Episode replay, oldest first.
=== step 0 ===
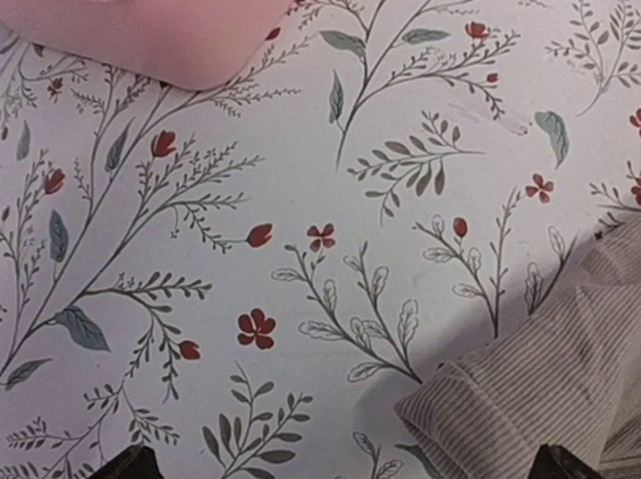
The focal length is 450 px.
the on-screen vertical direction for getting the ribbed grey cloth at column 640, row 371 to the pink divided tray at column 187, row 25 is up
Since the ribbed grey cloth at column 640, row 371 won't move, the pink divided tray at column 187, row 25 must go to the right in the image to meet it.
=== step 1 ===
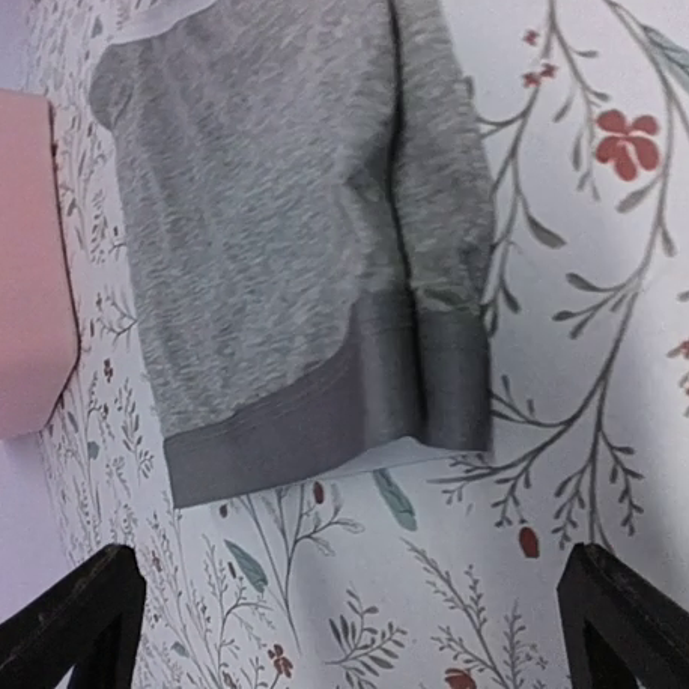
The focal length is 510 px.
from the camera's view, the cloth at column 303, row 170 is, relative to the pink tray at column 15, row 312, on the right.
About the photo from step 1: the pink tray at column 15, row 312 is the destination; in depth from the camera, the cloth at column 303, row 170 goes farther
